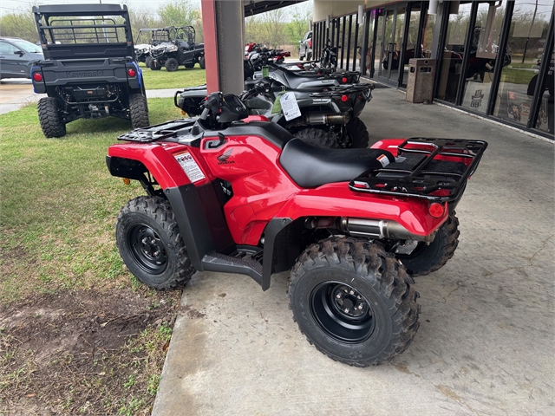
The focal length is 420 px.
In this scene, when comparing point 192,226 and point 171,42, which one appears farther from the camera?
point 171,42

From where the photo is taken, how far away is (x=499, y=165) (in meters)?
5.47

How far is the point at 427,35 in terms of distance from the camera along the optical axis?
1101 centimetres

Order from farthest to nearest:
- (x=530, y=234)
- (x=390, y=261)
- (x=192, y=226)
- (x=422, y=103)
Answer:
1. (x=422, y=103)
2. (x=530, y=234)
3. (x=192, y=226)
4. (x=390, y=261)

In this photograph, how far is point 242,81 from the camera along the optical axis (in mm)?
5285

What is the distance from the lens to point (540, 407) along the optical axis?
1.96 meters

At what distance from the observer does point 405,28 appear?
12.4 meters

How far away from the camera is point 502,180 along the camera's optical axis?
16.3ft

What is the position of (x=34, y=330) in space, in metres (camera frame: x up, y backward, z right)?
(-0.77, -2.60, -1.53)

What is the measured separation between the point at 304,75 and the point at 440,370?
5009mm

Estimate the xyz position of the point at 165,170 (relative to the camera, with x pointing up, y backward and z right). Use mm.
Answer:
(228, -2508, -678)

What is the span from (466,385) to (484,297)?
0.87m

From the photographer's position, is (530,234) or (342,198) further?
(530,234)

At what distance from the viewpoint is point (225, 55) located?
5090 mm

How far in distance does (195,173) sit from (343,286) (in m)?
1.17

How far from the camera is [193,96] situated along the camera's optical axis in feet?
19.9

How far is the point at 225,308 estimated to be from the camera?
273 cm

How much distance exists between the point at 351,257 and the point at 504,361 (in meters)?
1.07

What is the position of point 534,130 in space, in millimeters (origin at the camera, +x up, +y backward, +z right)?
(1300, -6957, 4308)

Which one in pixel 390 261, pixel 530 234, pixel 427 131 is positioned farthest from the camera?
pixel 427 131

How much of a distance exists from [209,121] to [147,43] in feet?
98.5

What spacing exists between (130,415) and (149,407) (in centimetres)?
9

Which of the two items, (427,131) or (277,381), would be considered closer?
(277,381)
